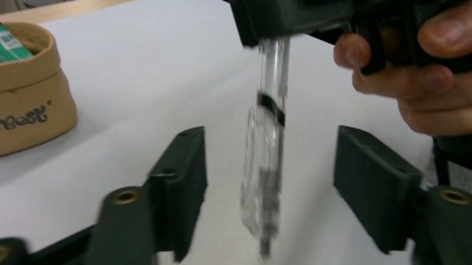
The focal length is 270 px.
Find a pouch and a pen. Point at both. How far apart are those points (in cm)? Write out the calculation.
Pouch: at (21, 95), depth ≈ 18.9 cm
Pen: at (266, 151), depth ≈ 10.3 cm
Offset across the image ≈ 16.9 cm
Depth offset = 18.9 − 10.3 = 8.6 cm
Straight-line distance = √(offset across the image² + depth offset²) = √(16.9² + 8.6²) = 19.0 cm
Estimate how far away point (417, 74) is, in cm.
13.7
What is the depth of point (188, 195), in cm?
7.6
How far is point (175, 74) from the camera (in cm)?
32.9
